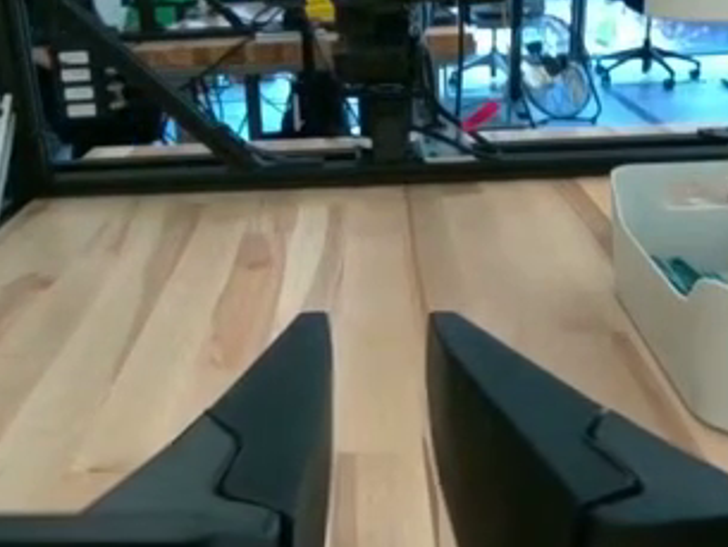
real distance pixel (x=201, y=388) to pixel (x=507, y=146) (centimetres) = 47.4
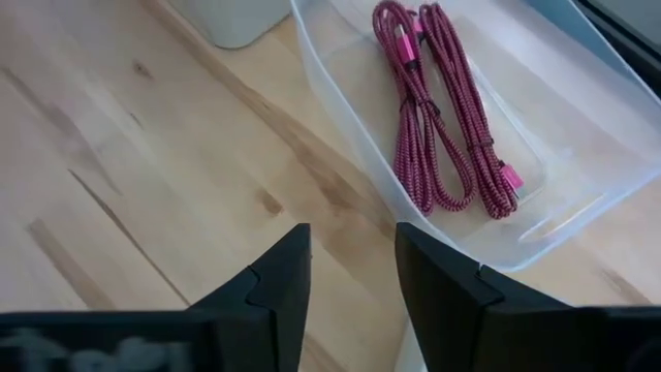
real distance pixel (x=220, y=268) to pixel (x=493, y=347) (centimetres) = 18.9
